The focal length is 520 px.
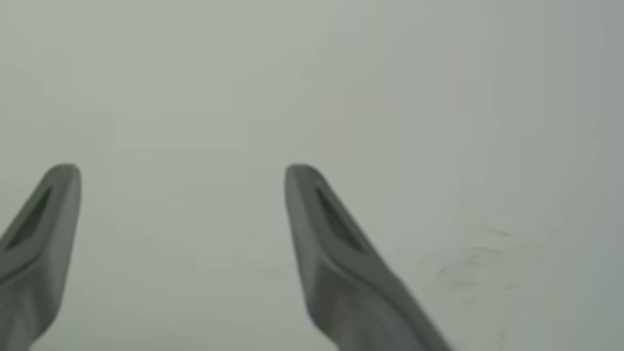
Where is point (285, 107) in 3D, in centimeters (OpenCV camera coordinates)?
(-2.7, -6.7, 51.8)

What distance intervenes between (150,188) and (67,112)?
0.381 feet

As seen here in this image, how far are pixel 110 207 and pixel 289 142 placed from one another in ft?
0.648

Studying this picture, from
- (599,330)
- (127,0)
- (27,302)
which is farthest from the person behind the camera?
(599,330)

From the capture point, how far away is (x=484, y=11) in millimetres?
524

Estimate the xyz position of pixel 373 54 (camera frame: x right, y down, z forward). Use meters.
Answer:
(0.056, -0.116, 0.519)

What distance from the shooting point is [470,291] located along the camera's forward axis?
59.0cm

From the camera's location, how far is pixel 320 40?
1.666 feet

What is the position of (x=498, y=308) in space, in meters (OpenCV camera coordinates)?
(0.185, 0.135, 0.599)

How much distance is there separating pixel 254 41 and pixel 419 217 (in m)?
0.241

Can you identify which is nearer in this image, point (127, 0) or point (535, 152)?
point (127, 0)

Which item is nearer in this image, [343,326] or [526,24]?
[343,326]

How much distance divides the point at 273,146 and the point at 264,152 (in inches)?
0.43

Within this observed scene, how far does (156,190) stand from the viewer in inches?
20.41

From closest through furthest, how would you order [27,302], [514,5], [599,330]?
[27,302]
[514,5]
[599,330]

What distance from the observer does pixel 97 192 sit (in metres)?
0.508

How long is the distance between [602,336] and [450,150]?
26.0 cm

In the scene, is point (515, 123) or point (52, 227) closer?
point (52, 227)

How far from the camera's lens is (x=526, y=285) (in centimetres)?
59.7

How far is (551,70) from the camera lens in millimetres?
546

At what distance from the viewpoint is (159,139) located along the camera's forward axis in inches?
19.93

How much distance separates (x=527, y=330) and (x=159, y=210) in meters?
0.401

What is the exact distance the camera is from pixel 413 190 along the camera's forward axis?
55.7cm
